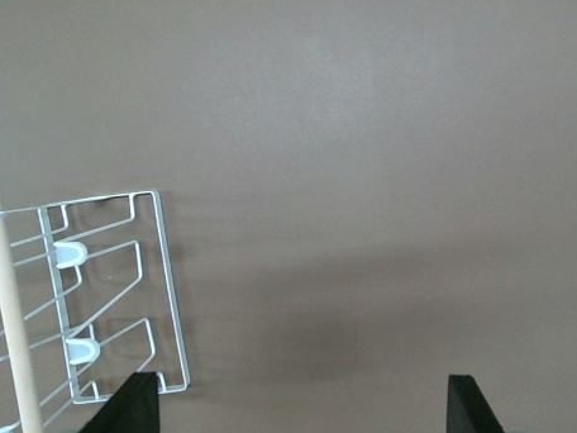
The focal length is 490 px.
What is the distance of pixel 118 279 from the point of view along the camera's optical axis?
1.867 feet

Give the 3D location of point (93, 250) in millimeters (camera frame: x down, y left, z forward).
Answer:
(37, 215, 569)

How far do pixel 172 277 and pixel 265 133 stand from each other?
0.624 ft

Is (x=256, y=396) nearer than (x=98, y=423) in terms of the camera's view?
No

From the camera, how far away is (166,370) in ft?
1.885

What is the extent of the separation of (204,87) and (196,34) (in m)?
0.056

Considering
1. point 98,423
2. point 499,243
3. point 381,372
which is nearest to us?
point 98,423

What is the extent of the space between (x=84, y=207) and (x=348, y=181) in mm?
293

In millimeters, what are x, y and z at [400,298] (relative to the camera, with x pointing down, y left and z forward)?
(89, -124, 534)

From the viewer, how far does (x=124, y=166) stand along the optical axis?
0.552 m

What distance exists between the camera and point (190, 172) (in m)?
0.544

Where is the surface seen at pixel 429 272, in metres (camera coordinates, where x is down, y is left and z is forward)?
(0.061, -0.155, 0.526)

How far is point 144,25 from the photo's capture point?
1.740ft

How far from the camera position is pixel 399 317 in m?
0.537

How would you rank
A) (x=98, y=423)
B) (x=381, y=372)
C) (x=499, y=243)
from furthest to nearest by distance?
(x=381, y=372)
(x=499, y=243)
(x=98, y=423)

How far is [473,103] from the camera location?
0.499 meters

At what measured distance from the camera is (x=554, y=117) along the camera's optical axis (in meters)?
0.490

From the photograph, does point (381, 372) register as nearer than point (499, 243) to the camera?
No

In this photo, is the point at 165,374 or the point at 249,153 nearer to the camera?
the point at 249,153

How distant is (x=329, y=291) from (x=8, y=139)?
1.281 feet

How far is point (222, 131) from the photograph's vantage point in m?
0.534

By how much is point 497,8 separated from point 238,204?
345 millimetres

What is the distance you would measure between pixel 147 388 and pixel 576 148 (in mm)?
503
